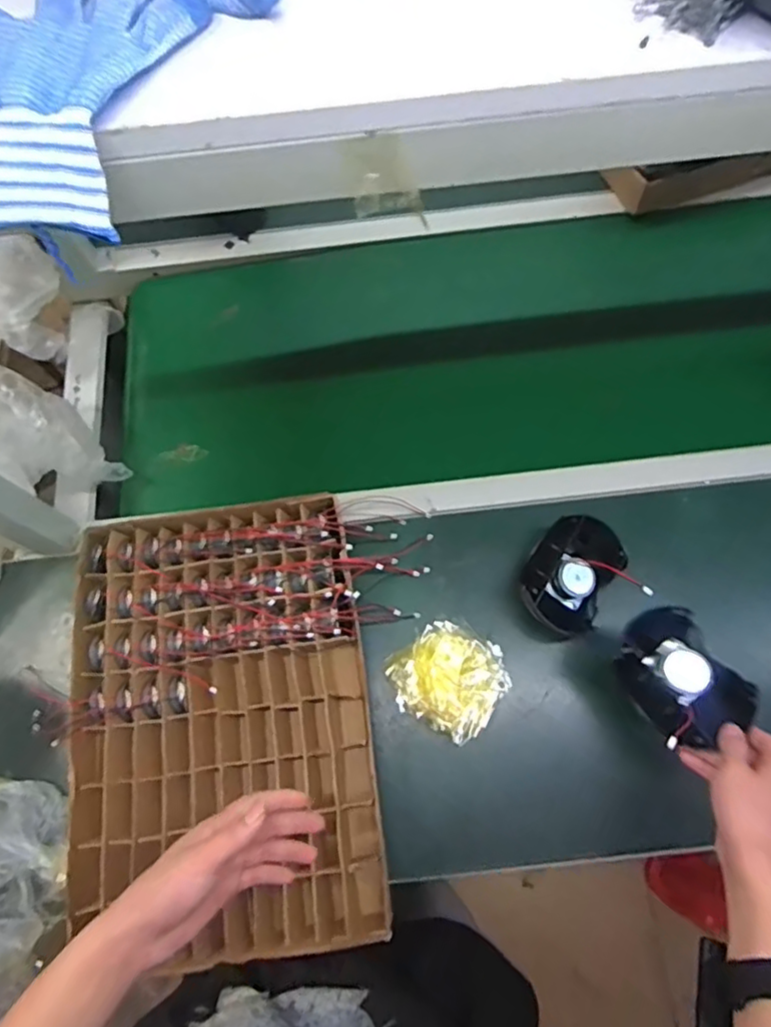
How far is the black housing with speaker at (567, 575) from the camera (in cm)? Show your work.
Edge pixels: (603, 521), (541, 625)
Actual span ≈ 13.8 cm
Span in pixels = sqrt((603 - 541)^2 + (625 - 521)^2) = 121 px
Focal length ≈ 600 px
Distance = focal length * actual span / span in pixels = 600 * 13.8 / 121 = 68.4 cm
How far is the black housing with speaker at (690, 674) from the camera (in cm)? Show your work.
Edge pixels: (651, 608), (745, 731)
Actual span ≈ 14.9 cm
Span in pixels = sqrt((745 - 651)^2 + (731 - 608)^2) = 155 px
Distance = focal length * actual span / span in pixels = 600 * 14.9 / 155 = 57.7 cm
